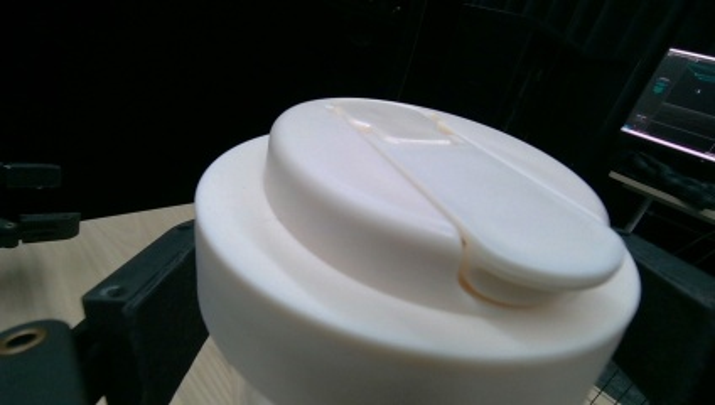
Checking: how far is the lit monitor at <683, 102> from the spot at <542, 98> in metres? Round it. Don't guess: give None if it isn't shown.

0.5

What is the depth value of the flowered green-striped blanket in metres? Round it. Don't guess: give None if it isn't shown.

None

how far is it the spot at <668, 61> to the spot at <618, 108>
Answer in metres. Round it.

0.3

